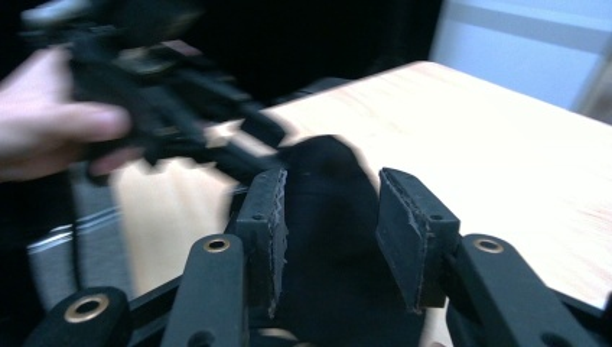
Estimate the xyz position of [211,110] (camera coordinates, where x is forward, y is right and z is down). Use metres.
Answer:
(0.226, -0.068, -0.045)

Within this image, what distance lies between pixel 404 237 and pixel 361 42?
5.675 ft

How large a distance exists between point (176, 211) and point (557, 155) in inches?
17.95

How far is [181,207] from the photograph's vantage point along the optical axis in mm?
344

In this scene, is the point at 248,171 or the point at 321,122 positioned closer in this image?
the point at 248,171

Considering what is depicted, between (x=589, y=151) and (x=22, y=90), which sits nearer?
(x=22, y=90)

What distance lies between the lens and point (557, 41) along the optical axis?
1218 mm

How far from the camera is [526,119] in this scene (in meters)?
0.450

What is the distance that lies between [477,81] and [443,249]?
0.585m

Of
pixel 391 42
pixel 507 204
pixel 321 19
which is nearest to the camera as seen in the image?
pixel 507 204

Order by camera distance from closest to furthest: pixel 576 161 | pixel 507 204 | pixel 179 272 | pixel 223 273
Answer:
1. pixel 223 273
2. pixel 179 272
3. pixel 507 204
4. pixel 576 161

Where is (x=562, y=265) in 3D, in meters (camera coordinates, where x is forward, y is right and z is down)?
(0.265, 0.219, 0.079)

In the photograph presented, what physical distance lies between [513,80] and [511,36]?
18.4 centimetres

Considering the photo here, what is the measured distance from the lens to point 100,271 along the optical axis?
1.266 meters

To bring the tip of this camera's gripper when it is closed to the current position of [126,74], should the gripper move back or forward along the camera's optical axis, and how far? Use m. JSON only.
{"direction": "forward", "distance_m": 0.057}

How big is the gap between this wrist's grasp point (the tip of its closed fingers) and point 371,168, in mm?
276

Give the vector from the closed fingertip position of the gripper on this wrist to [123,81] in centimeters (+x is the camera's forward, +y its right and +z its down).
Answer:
(5.4, -10.6, -5.5)

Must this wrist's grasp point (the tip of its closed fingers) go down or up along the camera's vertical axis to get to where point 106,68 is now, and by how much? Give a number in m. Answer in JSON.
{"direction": "up", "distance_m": 0.062}

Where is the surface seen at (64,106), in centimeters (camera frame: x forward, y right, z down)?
(17.6, -13.6, -3.8)

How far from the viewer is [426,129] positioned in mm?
440

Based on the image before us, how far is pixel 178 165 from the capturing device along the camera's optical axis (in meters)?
0.403

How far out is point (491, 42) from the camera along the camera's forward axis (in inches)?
55.18

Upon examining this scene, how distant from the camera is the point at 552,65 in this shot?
1.262m

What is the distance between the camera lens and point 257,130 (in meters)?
0.236

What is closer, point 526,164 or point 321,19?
point 526,164

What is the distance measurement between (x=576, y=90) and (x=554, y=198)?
1.273 meters

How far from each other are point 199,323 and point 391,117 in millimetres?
459
